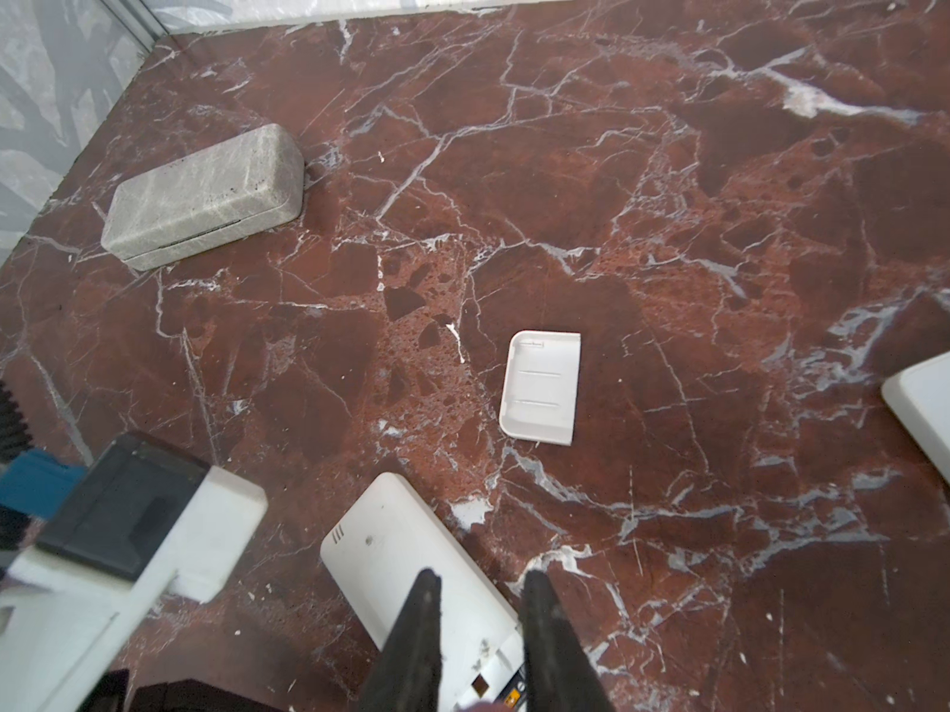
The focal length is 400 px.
Question: Give the true size of the grey case along its longest axis. (Unit: meters)
Answer: 0.167 m.

Question: In the real world, how wide is the grey case, in meters?
Answer: 0.072 m.

